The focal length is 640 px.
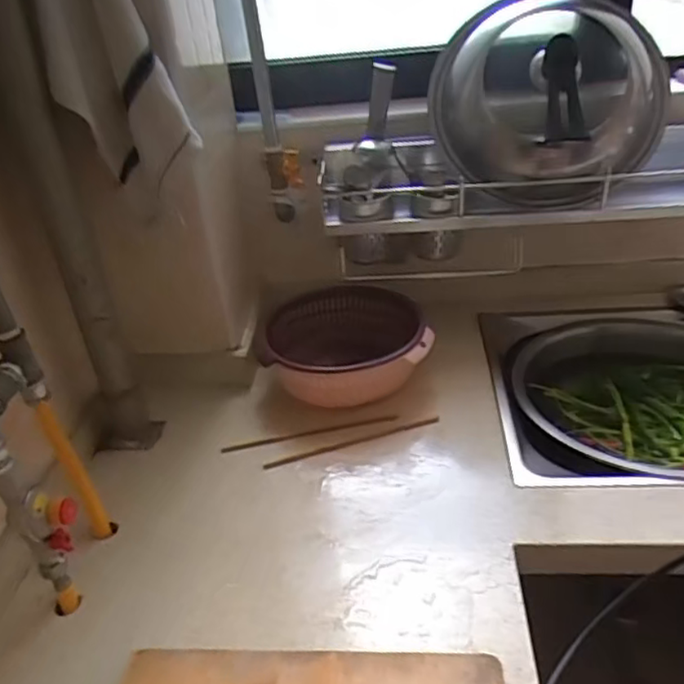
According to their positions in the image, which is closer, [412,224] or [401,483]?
[401,483]

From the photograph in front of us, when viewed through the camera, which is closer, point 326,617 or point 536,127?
point 326,617

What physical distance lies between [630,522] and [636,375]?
0.395m

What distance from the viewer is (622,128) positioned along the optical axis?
0.902m

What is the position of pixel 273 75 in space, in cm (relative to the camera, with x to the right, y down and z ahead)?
(-10.2, -40.0, 95.4)

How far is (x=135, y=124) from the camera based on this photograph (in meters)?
0.701

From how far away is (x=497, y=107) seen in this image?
96.0 centimetres

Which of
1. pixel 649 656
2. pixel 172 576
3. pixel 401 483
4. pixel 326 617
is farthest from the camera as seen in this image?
pixel 649 656

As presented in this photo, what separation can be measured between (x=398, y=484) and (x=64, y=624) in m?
0.381

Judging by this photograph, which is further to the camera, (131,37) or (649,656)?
(649,656)

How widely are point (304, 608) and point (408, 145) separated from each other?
672 mm

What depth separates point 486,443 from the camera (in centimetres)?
80.7

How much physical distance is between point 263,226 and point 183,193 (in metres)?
0.269

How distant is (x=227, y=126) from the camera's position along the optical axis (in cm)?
95.7

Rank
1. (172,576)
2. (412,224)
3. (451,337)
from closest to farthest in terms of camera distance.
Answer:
(172,576)
(412,224)
(451,337)

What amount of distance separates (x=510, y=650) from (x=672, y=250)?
753 mm

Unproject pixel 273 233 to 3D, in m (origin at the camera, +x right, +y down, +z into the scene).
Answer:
(-0.115, -0.182, 1.062)

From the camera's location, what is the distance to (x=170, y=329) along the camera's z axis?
0.987 metres

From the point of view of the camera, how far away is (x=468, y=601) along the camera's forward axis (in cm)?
61.5

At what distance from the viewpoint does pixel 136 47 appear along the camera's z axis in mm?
690

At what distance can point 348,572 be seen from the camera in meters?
0.662

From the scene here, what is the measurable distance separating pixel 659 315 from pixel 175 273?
2.510 ft

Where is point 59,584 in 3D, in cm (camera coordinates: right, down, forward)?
(-29.1, 25.0, 65.7)
